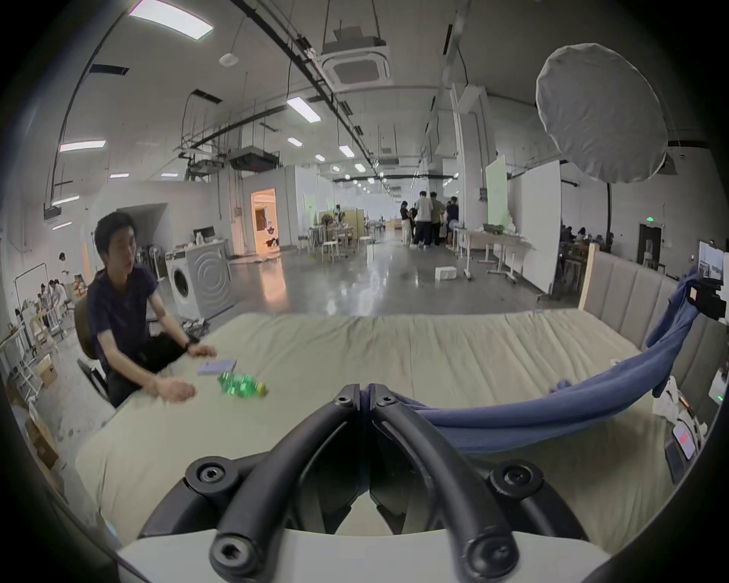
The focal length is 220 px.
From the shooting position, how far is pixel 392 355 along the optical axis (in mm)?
766

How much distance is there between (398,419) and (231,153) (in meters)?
8.022

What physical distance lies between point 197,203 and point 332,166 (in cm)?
491.1

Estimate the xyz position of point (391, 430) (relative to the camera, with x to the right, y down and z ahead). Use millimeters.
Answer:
(10, 54, 73)

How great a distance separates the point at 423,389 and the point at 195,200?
26.918 ft

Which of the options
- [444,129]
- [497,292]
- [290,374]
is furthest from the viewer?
[444,129]

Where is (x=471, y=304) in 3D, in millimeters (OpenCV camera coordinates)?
(1282, 142, 2400)

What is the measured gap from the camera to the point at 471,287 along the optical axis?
293.6 cm

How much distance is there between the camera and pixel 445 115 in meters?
4.969

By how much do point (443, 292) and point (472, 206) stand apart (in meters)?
3.663

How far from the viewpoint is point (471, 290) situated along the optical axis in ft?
9.316

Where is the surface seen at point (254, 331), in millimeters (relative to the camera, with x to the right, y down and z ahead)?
(-586, 210, 1040)

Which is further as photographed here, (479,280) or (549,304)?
(479,280)

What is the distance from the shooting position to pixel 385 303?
2.638m

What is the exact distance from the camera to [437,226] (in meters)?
6.145

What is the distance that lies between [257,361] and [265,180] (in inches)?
295.23

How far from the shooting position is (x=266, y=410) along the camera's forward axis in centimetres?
52.4

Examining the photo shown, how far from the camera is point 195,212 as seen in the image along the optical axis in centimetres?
539.9

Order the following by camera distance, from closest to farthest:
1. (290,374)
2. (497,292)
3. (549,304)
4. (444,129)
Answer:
(290,374) < (549,304) < (497,292) < (444,129)

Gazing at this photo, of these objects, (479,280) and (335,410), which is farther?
(479,280)

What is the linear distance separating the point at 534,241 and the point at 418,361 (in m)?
3.080

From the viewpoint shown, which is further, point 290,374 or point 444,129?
point 444,129

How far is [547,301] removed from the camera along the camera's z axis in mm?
2106
